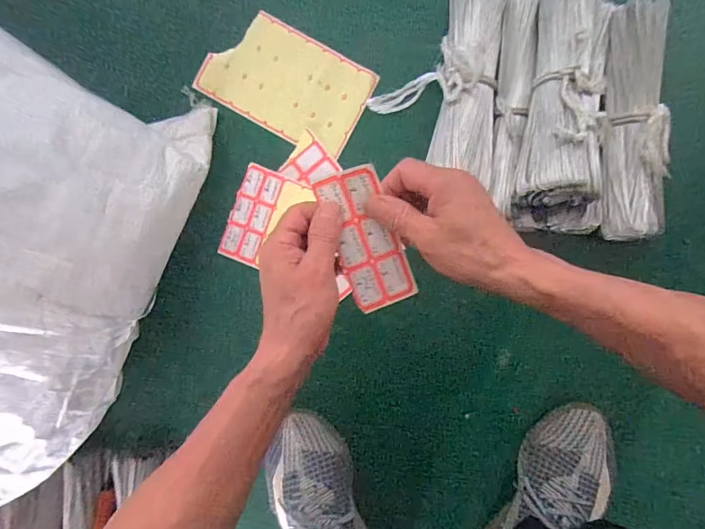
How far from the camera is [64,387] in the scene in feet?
1.38

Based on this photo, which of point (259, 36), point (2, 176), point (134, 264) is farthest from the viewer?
point (259, 36)

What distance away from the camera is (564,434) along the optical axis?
0.49 m

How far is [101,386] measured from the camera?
1.504 feet

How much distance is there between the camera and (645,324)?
0.27 meters

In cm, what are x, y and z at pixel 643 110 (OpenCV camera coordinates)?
(31.5, -16.6, 44.6)

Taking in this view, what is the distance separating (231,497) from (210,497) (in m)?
0.02

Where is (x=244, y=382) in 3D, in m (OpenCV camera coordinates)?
(-0.078, 0.086, 0.315)

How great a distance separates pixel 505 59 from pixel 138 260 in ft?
1.47

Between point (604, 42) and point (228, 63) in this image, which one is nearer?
point (604, 42)

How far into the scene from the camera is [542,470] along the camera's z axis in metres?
0.49

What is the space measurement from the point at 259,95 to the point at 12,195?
0.27m

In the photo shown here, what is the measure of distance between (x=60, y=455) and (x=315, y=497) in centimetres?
27.4

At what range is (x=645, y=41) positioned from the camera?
1.451 ft

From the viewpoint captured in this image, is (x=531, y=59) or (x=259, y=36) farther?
(x=259, y=36)

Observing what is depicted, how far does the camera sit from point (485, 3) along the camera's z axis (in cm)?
46.0

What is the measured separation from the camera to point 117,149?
0.42 metres

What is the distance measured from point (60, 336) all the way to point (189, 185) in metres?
0.18

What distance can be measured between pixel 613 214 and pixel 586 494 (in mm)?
320

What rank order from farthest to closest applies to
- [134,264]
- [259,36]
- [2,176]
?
[259,36] > [134,264] > [2,176]

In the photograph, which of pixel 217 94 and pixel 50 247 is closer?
pixel 50 247

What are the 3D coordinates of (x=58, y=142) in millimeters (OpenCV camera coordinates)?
(-262, -110, 396)

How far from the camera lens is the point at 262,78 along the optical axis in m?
0.52
